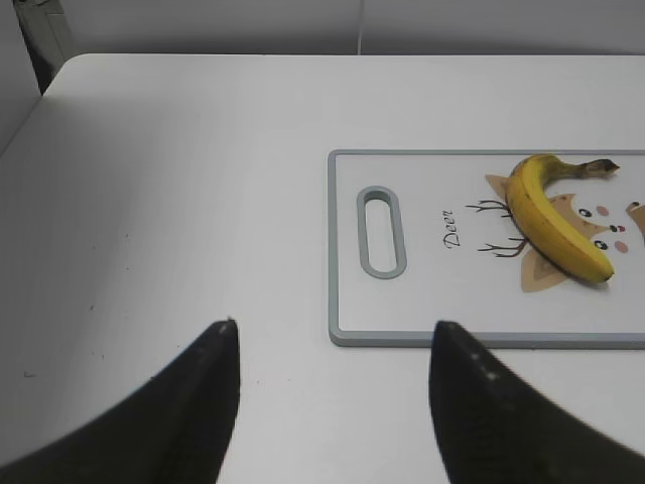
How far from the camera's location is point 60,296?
421mm

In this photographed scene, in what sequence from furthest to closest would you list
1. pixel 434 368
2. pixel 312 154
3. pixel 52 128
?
pixel 52 128 → pixel 312 154 → pixel 434 368

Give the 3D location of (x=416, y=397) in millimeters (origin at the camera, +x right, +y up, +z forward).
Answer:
(66, -124, 360)

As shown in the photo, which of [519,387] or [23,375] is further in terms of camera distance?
[23,375]

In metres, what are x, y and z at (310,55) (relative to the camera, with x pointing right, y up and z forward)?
(-0.020, 0.234, 0.683)

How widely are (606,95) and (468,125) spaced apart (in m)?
0.188

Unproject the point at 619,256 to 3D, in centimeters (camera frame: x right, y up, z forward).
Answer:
(25.9, -2.7, 44.0)

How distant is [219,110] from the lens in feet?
1.965

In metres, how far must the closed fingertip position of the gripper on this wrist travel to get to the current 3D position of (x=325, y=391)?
0.259

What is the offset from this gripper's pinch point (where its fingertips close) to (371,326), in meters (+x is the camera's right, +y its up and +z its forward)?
(0.035, -0.047, 0.274)

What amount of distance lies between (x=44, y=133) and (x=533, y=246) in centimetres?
53.7

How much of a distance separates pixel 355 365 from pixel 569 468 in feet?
1.059

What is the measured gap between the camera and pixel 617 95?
2.005ft

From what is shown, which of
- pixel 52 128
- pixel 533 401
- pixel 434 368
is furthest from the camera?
pixel 52 128

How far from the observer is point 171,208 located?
19.25 inches

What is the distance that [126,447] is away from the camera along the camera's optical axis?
69 mm

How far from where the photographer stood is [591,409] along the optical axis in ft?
1.164

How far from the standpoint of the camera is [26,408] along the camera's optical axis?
0.357m

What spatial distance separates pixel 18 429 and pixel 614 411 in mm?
419

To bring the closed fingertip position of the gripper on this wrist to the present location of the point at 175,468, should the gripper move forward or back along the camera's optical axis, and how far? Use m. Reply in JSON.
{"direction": "back", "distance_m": 0.043}

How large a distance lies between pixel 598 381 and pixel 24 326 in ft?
1.464

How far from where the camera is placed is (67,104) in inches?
24.05

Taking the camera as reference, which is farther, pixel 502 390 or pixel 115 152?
pixel 115 152

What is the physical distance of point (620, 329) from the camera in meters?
0.393

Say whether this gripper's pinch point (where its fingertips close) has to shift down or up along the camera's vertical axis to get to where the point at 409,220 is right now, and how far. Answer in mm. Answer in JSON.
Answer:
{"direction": "up", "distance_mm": 38}

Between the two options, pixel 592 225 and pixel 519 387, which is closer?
pixel 519 387

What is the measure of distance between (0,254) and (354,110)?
0.395m
